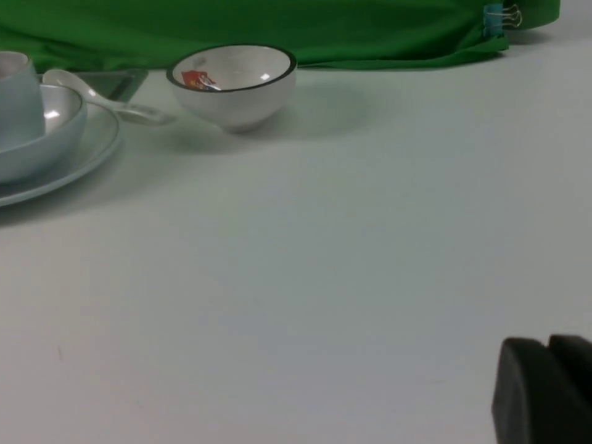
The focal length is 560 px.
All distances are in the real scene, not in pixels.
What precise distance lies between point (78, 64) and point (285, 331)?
1.550ft

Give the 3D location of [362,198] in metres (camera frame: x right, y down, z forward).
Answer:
(0.049, -0.018, 0.410)

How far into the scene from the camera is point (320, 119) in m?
0.518

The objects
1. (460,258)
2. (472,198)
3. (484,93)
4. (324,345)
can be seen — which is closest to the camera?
(324,345)

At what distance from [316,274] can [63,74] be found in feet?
1.214

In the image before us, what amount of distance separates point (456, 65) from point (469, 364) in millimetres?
411

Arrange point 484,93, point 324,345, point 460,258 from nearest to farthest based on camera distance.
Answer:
1. point 324,345
2. point 460,258
3. point 484,93

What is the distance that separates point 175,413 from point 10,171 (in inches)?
9.57

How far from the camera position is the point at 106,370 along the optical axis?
0.985 feet

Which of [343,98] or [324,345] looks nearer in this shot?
[324,345]

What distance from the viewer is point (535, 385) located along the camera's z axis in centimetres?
8.9

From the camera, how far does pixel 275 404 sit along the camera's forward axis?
0.272m

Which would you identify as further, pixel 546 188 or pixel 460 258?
pixel 546 188

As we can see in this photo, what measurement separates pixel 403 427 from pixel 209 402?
9.5 cm

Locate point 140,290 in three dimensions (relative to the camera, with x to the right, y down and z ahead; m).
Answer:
(-0.094, 0.042, 0.349)

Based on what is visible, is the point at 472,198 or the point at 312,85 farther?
the point at 312,85

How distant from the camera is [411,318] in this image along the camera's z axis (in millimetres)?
310

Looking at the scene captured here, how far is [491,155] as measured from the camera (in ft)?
1.453

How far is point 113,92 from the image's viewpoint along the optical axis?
594 mm

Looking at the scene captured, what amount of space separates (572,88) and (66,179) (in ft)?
1.510

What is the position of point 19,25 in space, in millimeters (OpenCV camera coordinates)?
(-297, -212, 634)

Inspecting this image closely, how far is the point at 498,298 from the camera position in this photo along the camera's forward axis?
31.6 centimetres

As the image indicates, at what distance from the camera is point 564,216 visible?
1.218ft
